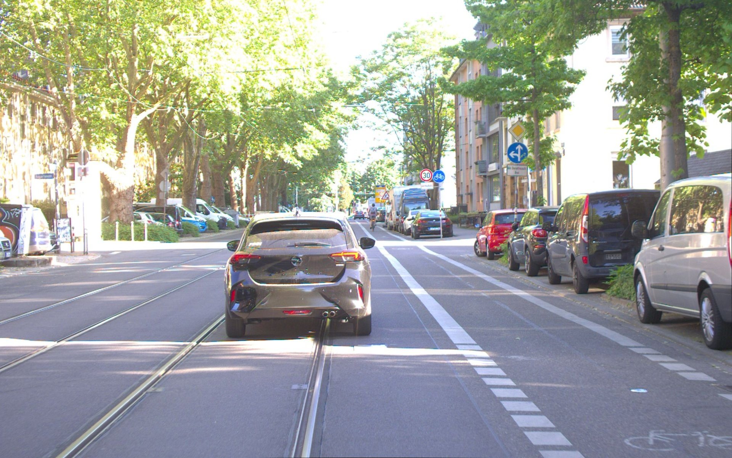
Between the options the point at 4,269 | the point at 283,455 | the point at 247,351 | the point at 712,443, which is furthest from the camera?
the point at 4,269

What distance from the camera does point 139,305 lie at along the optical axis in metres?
20.5

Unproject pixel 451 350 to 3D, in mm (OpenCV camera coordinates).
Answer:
(927, 1321, 13769)

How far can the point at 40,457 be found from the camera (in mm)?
8076

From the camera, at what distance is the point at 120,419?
9.43m

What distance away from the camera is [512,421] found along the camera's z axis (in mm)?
9367

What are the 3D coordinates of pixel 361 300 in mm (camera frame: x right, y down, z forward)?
(-22, 831, 14345)

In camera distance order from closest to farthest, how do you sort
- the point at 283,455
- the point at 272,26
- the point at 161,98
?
the point at 283,455 < the point at 272,26 < the point at 161,98

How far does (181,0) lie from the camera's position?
58.7 metres

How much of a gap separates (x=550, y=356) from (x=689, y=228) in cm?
273

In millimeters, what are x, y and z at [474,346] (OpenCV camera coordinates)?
(1211, 1323, 14234)

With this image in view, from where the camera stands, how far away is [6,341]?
608 inches

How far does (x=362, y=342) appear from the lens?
14492 millimetres

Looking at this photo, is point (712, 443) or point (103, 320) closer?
point (712, 443)

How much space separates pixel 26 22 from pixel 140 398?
184 ft

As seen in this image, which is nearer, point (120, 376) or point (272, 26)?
point (120, 376)

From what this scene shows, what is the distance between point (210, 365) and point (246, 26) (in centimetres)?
5097

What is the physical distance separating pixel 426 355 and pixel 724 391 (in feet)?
10.6

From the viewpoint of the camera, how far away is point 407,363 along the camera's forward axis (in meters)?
12.7

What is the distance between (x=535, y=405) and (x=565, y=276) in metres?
16.1

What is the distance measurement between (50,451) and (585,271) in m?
15.8

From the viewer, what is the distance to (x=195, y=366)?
12.6 m

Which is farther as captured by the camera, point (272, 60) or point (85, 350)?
point (272, 60)
